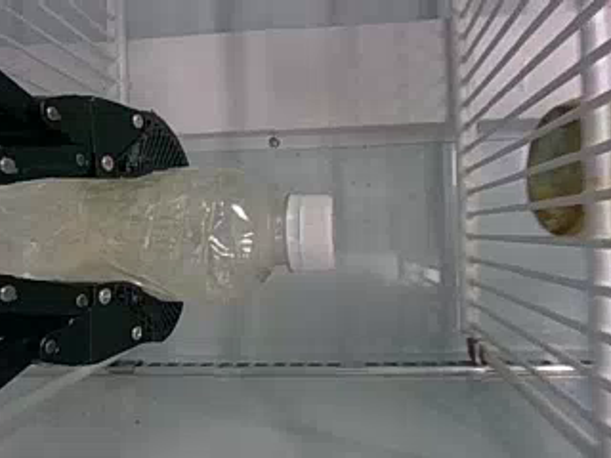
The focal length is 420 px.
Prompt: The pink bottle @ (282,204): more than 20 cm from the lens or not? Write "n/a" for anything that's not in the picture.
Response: n/a

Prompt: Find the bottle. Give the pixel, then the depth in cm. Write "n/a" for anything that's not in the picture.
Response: (203,229), 14.8 cm

